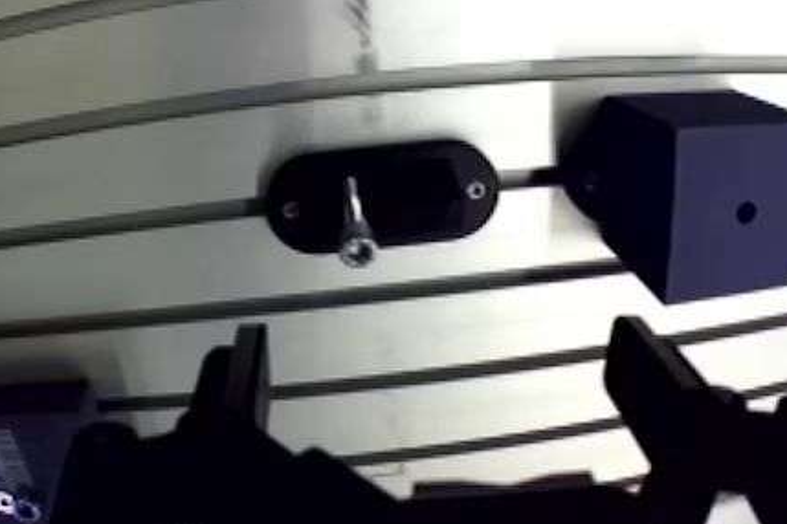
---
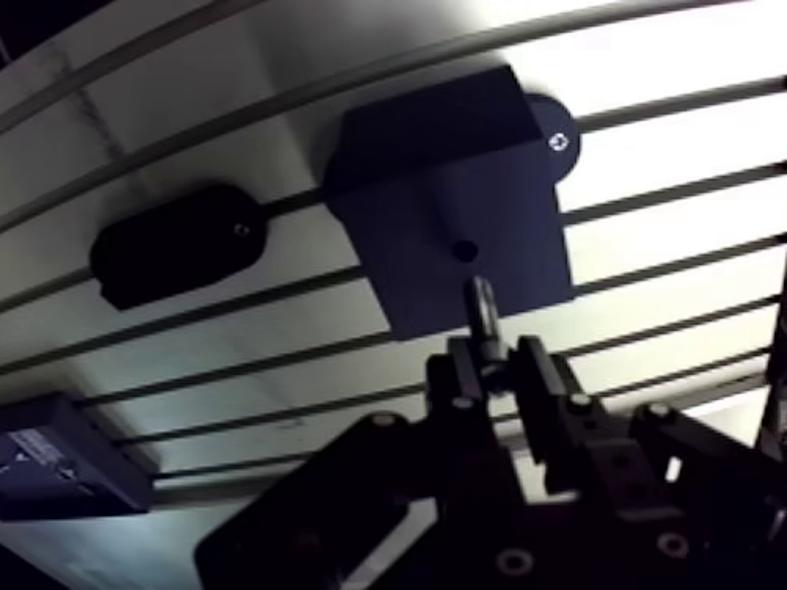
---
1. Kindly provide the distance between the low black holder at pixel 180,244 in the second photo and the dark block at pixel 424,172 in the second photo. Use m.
0.144
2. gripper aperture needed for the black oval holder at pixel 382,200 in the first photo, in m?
0.044
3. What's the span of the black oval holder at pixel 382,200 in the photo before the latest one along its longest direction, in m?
0.105
